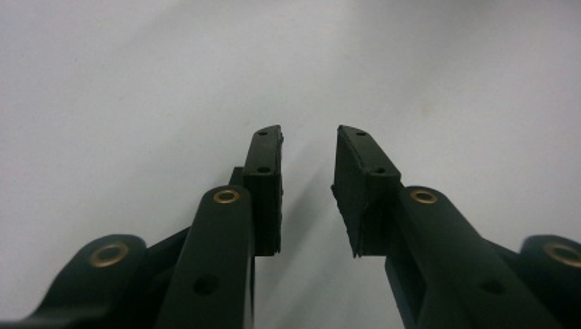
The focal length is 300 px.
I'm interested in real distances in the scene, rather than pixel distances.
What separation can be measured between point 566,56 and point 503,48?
0.115ft

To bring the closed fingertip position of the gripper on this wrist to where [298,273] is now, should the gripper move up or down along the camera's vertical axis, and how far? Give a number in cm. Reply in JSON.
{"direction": "down", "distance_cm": 4.6}

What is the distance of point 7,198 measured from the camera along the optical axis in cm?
12.2

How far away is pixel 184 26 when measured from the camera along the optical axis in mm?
166

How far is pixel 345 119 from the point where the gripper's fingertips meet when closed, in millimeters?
46

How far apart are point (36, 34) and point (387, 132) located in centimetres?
19.2

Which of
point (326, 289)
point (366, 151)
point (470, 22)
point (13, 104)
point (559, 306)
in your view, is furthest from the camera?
point (470, 22)

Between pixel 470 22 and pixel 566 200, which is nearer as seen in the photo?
pixel 566 200

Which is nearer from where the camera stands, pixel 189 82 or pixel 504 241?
pixel 504 241

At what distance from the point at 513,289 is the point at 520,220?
0.318 ft

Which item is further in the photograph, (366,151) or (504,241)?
(504,241)

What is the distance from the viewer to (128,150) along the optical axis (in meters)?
0.133

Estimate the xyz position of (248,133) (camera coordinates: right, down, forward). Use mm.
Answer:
(-20, -14, 139)

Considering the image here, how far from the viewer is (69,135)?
0.135 m

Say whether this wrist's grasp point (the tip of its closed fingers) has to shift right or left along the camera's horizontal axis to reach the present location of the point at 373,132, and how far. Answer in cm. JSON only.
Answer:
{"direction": "right", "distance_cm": 3.5}

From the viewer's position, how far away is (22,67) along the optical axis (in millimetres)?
150

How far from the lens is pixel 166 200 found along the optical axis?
12.4 cm

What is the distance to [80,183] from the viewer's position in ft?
0.414

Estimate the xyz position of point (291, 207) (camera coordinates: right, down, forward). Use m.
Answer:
(0.000, 0.018, 0.125)

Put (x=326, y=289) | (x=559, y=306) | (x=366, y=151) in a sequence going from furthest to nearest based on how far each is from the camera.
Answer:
(x=326, y=289), (x=366, y=151), (x=559, y=306)

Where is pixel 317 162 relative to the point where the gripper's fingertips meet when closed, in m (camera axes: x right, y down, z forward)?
(0.007, 0.004, 0.026)

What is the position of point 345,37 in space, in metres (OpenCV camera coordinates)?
(0.031, -0.071, 0.166)

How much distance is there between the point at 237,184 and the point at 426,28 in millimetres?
153

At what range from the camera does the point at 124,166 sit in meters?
0.130

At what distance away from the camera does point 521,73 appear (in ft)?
0.529

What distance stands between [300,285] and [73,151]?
11.5cm

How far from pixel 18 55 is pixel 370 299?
20.6cm
